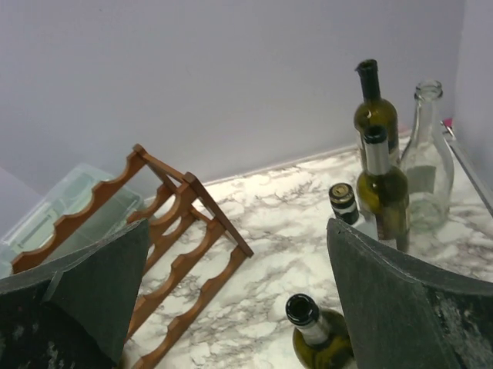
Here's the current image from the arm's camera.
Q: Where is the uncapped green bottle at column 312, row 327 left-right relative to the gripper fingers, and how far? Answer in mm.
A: right by 64 millimetres
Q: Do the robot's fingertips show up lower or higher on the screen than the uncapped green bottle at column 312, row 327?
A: higher
